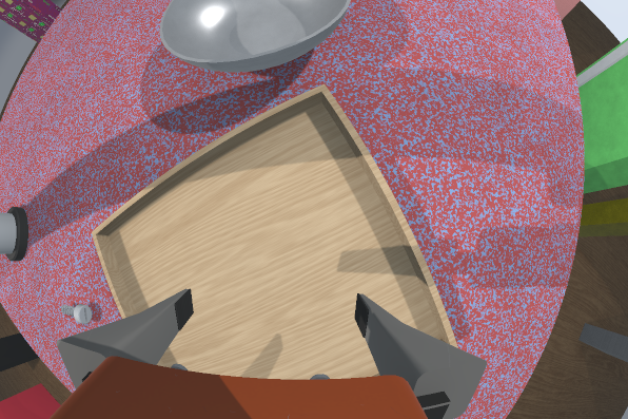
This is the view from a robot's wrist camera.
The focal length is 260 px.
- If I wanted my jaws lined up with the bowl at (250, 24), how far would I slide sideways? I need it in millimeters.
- 36 mm left, more or less.
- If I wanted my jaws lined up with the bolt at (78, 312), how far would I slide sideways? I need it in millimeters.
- 231 mm left, more or less.
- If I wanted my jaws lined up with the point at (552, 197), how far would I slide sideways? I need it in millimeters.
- 292 mm right, more or less.
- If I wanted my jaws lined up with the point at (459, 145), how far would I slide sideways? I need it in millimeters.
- 164 mm right, more or less.
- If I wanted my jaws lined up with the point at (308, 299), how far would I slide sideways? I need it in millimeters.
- 23 mm right, more or less.
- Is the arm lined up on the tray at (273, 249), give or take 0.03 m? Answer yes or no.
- Yes.
